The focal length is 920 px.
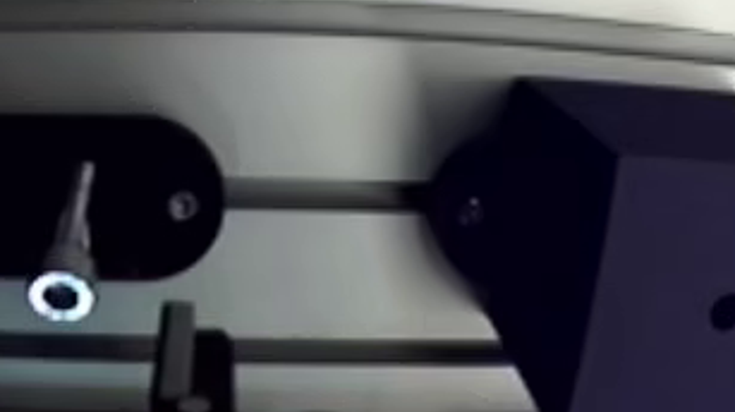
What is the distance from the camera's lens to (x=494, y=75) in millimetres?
253

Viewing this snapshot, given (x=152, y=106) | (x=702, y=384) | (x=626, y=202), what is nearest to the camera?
(x=626, y=202)

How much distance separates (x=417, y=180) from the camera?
260mm

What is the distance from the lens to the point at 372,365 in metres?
0.280

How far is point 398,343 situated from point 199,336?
0.134 meters

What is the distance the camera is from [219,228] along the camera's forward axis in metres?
0.245

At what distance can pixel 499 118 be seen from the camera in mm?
257

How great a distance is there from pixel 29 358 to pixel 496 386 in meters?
0.147

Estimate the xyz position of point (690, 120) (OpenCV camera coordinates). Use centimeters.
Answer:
(8.3, -2.2, 22.5)

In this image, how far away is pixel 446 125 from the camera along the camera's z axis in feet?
0.839

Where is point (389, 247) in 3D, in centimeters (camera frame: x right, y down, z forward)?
(0.6, 1.2, 26.6)

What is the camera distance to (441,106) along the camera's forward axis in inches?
9.99

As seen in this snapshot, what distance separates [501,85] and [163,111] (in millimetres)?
93

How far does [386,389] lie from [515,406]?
44mm

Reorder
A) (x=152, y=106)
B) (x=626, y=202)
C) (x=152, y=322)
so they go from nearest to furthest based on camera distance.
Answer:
(x=626, y=202), (x=152, y=106), (x=152, y=322)

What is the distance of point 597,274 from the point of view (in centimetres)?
19.9

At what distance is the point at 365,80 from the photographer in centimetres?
24.8

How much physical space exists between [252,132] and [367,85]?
0.034 meters

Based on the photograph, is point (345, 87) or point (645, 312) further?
point (345, 87)

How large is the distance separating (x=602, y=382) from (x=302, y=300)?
96mm

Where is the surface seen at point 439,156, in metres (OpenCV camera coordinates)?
(0.020, -0.014, 0.259)

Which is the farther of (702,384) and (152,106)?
(152,106)

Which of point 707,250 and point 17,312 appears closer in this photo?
point 707,250
